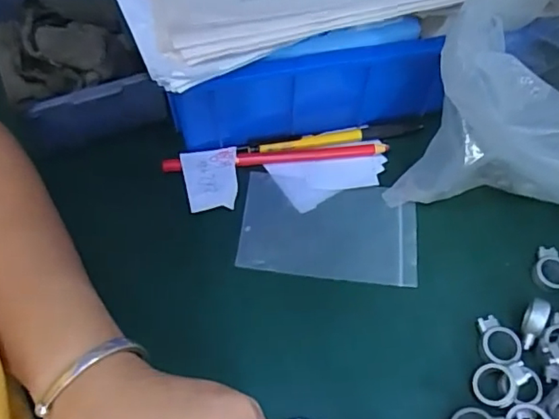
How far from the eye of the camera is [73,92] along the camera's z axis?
1.219 ft

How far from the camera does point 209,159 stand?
1.315 feet

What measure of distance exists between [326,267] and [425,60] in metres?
0.159

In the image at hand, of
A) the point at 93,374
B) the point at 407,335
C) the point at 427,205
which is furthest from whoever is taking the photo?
the point at 427,205

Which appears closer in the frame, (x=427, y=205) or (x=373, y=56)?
(x=373, y=56)

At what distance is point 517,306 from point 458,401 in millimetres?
80

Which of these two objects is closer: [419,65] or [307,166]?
[419,65]

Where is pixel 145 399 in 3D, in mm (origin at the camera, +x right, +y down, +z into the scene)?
(-53, 76, 216)

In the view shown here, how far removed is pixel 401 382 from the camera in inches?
13.19

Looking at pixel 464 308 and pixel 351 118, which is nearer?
pixel 464 308

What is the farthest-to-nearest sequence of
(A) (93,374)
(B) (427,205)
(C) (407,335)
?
(B) (427,205) → (C) (407,335) → (A) (93,374)

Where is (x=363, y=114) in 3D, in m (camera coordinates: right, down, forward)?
(0.066, -0.074, 0.411)

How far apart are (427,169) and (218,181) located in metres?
0.150

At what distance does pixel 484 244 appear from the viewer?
1.235 feet

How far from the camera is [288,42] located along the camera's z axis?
1.092 ft

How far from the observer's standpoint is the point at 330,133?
416 millimetres

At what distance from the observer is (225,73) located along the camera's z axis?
1.080ft

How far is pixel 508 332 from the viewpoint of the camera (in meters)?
0.328

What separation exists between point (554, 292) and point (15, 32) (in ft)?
1.394

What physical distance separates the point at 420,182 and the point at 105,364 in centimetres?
24.2

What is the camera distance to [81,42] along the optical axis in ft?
1.261

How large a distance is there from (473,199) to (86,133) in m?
0.295

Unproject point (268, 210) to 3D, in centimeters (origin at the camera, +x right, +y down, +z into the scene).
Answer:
(-0.7, 0.1, 38.5)
